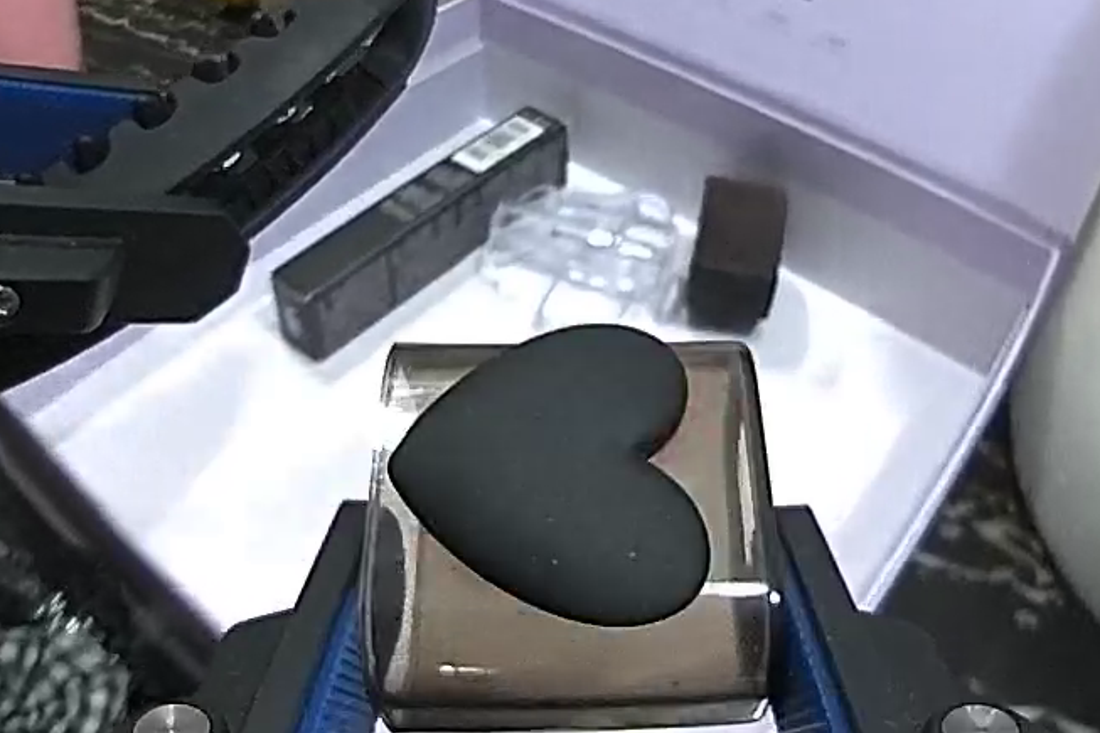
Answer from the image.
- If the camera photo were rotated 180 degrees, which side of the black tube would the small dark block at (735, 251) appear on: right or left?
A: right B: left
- B
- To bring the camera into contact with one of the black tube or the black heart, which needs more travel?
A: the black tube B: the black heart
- A
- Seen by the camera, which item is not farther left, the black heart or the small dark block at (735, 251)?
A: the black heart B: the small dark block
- B
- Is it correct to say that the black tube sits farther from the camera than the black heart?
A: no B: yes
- B
